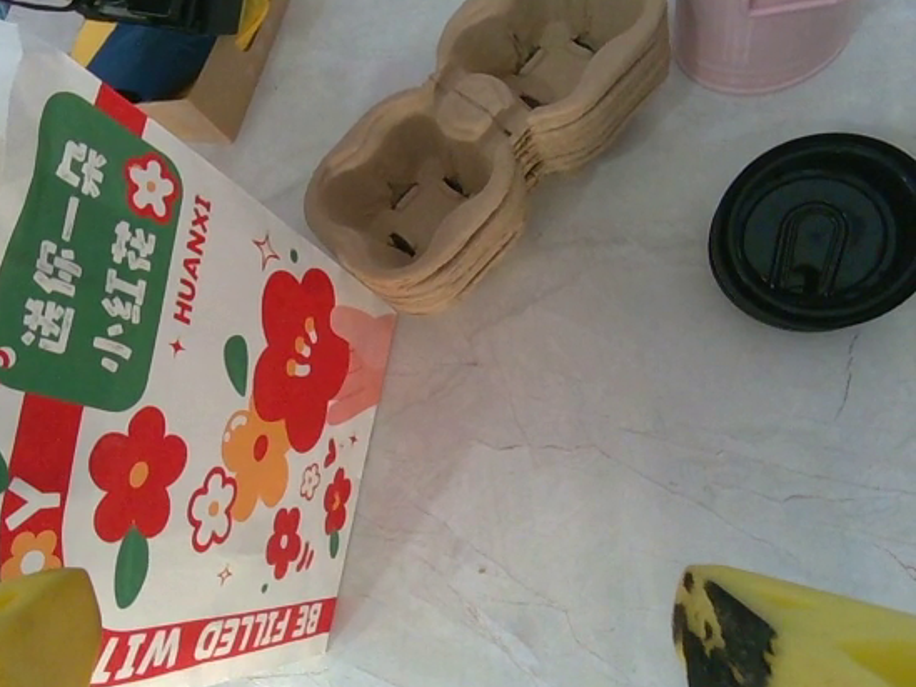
Work out where to send the fingers, relative to themselves, to reach the pink pot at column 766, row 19. A rough figure will do. Use a full sentence.
To bring the fingertips to the pink pot, the gripper must move 190 mm right, 80 mm up and 293 mm forward.
In gripper-forward terms, how far away is the bag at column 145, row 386 from the tips? A rough figure will do. Use a full sentence.
The remaining forward travel before the fingers are even with the bag is 131 mm.
The black lid, left or right of the fingertips, and how much? A rough figure will do. Use a full sentence.
The arm's lateral step to align the jaws with the black lid is 209 mm right.
How far must you still advance to be level with the black lid? A rough figure will do. Use a full sentence.
Projected onto the approach axis, the distance from the fingertips to the black lid comes to 242 mm.
If the gripper were to line up with the bag, would it shift left or right? Use a full sentence.
The side of the gripper that the bag is on is the left.
